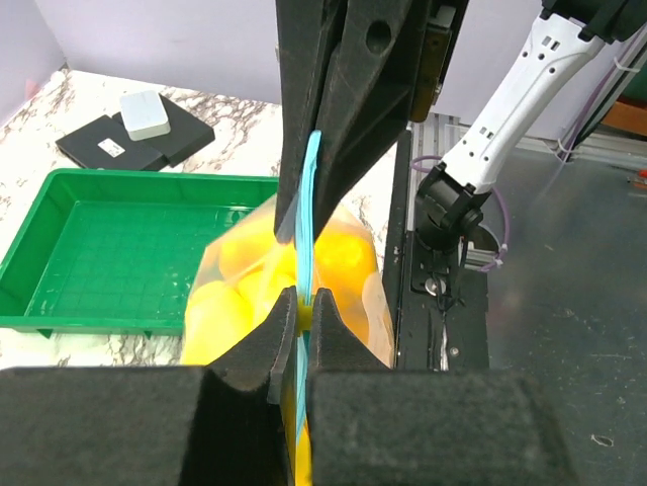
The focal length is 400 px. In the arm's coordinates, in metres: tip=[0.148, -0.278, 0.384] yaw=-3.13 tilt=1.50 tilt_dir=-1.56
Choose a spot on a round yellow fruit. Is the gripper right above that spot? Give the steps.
Round yellow fruit: pixel (261, 288)
Where the gripper would land: (308, 298)
Error right in the image ≈ -0.022 m
Error up in the image ≈ 0.019 m
Image right, in the arm's axes = (cos(yaw), sin(yaw)) = (cos(-3.13), sin(-3.13)) = (-1.000, -0.012)
Image up, in the arm's axes = (-sin(yaw), cos(yaw)) = (0.012, -1.000)
Move = error right · image right + error up · image up = -0.022 · (-1.000, -0.012) + 0.019 · (0.012, -1.000) = (0.022, -0.019) m
New position = tip + move = (0.148, -0.278) + (0.022, -0.019) = (0.170, -0.297) m
Length of the move = √(0.022² + (-0.019)²) = 0.029 m
Lined up (within 0.02 m)? 0.029 ≥ 0.02, so no
